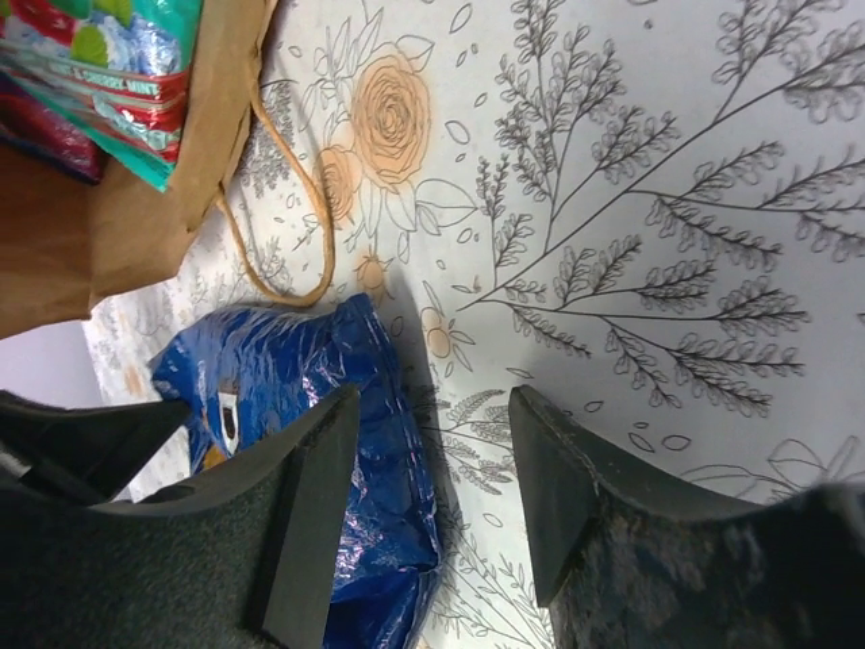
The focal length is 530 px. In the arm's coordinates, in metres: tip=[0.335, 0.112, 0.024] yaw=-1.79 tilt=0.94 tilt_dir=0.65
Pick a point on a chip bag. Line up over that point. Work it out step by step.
Chip bag: pixel (103, 61)
Going straight down, the gripper lands at: (483, 376)
Offset right in the image ≈ -0.210 m
Offset up in the image ≈ 0.109 m
Image right, in the arm's axes = (cos(yaw), sin(yaw)) = (cos(-1.79), sin(-1.79)) = (-0.217, -0.976)
Image up, in the arm's axes = (-sin(yaw), cos(yaw)) = (0.976, -0.217)
Move = offset right · image right + offset up · image up = -0.210 · (-0.217, -0.976) + 0.109 · (0.976, -0.217) = (0.152, 0.181) m
New position = tip + move = (0.335, 0.112) + (0.152, 0.181) = (0.487, 0.293) m
Length of the move = √(0.152² + 0.181²) = 0.236 m
Already lined up (within 0.02 m)? 0.236 ≥ 0.02, so no
